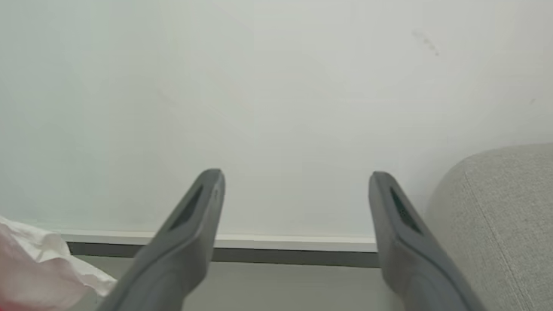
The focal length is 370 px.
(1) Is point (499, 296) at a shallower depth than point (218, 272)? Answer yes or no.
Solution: yes
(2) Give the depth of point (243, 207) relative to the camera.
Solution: 713 millimetres, roughly.
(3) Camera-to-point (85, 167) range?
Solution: Approximately 740 millimetres.
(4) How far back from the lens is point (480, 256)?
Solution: Close to 319 millimetres.
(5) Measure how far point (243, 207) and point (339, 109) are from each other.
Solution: Estimated: 273 millimetres.
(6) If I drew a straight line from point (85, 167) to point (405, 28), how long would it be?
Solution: It comes to 638 millimetres.
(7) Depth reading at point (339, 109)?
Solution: Somewhere near 582 millimetres.
